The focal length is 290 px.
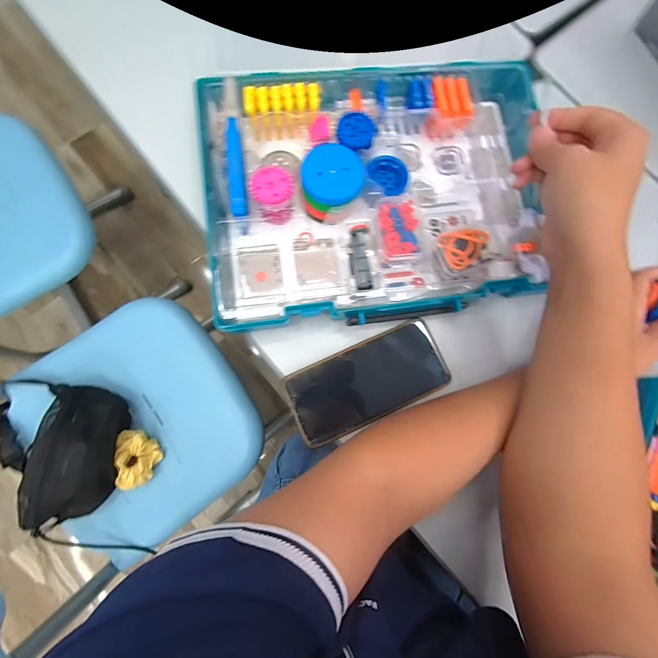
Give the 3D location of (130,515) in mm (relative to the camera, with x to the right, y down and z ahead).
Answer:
(-342, 322, 504)

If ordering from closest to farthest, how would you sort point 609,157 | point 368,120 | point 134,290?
point 609,157
point 368,120
point 134,290

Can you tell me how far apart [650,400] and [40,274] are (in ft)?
3.167

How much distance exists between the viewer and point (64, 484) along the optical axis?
41.7 centimetres

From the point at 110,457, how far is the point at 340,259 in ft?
1.613

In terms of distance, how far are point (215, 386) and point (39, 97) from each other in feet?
3.837

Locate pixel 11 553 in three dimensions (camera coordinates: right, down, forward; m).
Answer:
(-0.817, 0.579, 0.752)

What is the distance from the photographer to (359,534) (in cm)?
19.2

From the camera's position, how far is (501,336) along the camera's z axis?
321 mm

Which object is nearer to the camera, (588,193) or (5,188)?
(588,193)

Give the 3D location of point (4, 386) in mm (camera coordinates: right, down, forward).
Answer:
(-563, 100, 507)

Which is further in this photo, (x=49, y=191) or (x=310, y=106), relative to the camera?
(x=49, y=191)

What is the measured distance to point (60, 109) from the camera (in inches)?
37.70

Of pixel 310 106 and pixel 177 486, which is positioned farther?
pixel 177 486

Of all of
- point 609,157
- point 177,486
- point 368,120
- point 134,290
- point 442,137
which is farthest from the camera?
point 134,290

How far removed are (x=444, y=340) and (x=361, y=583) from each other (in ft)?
0.724

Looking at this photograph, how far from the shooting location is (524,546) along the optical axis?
21.7 centimetres

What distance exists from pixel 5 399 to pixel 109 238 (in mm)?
566

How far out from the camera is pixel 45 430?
1.389 ft

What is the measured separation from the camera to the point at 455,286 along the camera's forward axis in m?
0.302

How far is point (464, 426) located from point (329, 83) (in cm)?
36.1

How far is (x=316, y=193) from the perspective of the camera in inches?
11.28

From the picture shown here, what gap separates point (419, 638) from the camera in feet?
0.665
